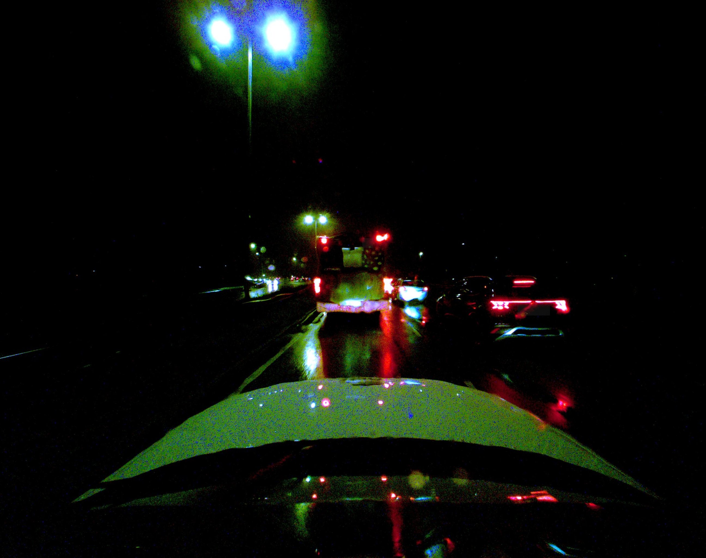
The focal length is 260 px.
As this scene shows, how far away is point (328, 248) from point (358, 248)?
3.25 feet

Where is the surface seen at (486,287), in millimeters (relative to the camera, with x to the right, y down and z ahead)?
(2772, 211, 5679)

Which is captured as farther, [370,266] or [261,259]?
[261,259]

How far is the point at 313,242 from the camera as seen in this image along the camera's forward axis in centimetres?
898

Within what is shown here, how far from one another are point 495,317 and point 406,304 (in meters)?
10.2

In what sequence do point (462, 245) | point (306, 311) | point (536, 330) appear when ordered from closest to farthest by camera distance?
1. point (536, 330)
2. point (306, 311)
3. point (462, 245)

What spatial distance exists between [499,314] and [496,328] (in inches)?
11.4

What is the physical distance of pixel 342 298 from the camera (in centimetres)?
886

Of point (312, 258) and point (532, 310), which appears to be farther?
point (312, 258)

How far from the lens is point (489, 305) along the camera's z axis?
210 inches

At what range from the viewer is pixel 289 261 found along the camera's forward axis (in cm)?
6622

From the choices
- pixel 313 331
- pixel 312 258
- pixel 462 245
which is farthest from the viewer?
pixel 462 245

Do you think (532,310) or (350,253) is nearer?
(532,310)

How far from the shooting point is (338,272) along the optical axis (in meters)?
8.86

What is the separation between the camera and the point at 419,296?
1532 centimetres

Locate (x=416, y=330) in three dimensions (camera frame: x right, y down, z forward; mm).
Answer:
(1661, 1510, 7555)

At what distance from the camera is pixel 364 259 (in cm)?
888

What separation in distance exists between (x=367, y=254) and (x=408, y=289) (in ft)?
23.5

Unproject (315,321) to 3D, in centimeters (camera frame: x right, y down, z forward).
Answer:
(-157, 157, 961)

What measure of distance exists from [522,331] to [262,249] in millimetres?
71694

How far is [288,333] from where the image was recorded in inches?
293

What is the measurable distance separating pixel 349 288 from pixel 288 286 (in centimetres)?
1113

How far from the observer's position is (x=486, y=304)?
536 cm
